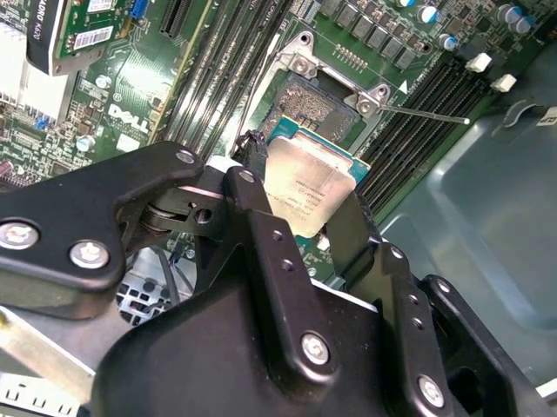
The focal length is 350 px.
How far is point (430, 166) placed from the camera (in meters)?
0.235

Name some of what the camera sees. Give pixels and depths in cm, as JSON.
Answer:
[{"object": "open socket", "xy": [317, 100], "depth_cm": 21.1}, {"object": "thin latch lever", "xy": [427, 115], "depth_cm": 21.4}, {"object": "cpu", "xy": [306, 177], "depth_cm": 15.5}]

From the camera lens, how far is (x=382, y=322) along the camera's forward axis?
0.303 ft

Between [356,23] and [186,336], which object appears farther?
[356,23]

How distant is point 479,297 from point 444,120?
11.1 centimetres

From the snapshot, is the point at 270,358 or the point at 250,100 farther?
the point at 250,100

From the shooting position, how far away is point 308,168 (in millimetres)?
153

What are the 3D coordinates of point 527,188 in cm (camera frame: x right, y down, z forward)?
(12.4, -0.9, 16.9)

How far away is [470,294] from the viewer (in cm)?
16.9

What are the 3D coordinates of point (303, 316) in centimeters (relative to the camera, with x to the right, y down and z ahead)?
(0.5, 2.2, 7.0)

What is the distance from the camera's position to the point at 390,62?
0.199 metres

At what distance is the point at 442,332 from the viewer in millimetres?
108

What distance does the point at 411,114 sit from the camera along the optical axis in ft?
0.701

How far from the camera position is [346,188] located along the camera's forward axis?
0.157 m

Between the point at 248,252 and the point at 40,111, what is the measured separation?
20.4 centimetres

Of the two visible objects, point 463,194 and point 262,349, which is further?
point 463,194

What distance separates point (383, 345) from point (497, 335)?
0.095m

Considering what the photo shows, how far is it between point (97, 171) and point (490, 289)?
0.170 meters
